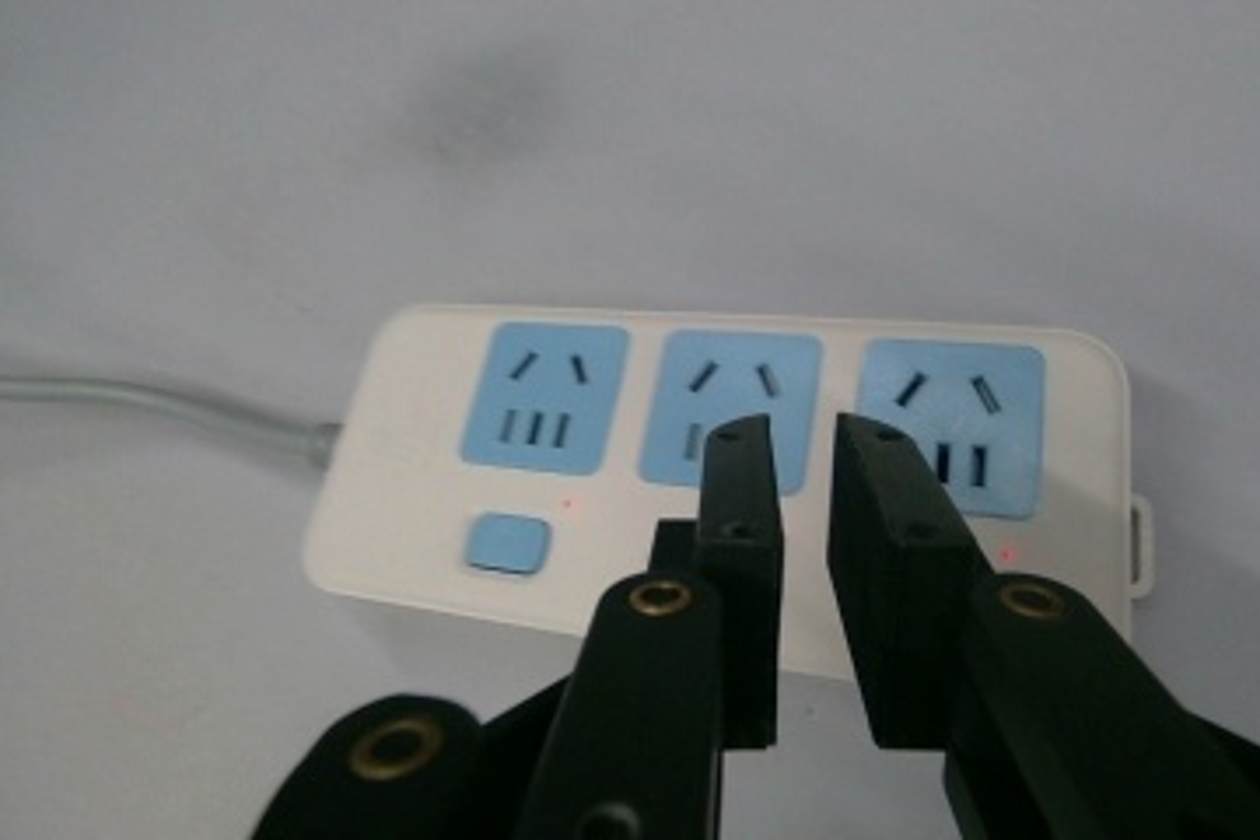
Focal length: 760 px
> I need the width of the small blue button at 509,540.
1.1 centimeters
> Report the depth value at the small blue button at 509,540.
15.4 centimeters
